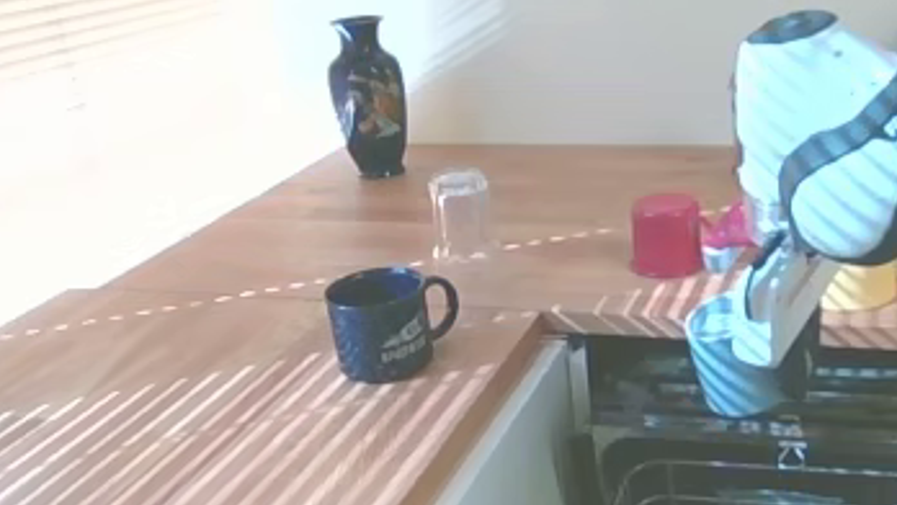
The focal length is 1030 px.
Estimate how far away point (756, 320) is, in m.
0.80
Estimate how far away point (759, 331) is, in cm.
80.5
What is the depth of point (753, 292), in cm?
79.2
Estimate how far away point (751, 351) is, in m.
0.82
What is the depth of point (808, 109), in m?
0.75
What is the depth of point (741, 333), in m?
0.82
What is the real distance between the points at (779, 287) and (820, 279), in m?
0.09
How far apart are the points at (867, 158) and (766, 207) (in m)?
0.17
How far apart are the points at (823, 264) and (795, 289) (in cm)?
5.5
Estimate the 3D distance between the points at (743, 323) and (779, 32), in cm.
22.5
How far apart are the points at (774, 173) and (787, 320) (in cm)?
12.3
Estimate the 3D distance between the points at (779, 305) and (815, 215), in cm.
14.7
